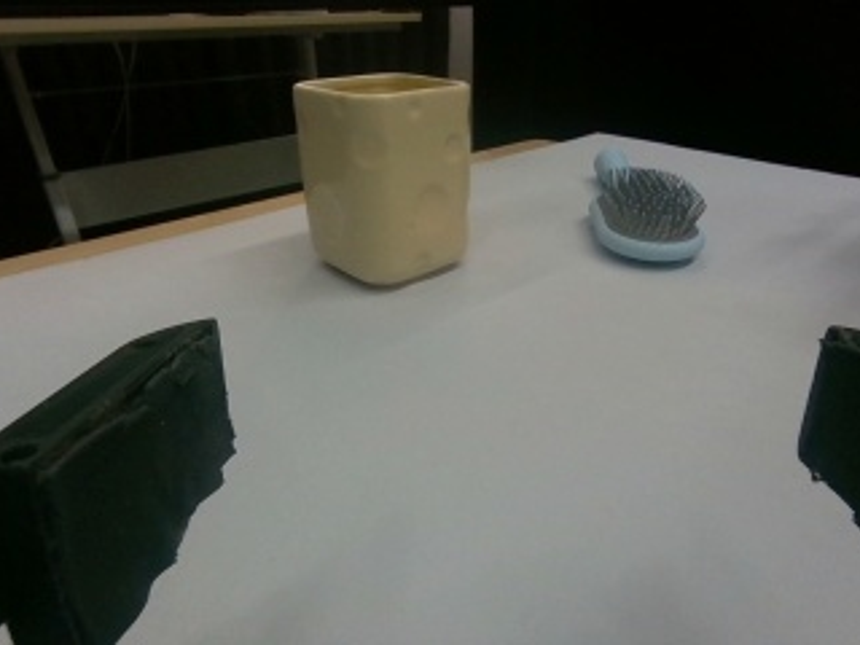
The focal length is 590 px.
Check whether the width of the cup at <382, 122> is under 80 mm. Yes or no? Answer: No.
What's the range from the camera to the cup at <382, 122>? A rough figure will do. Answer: 30 cm.
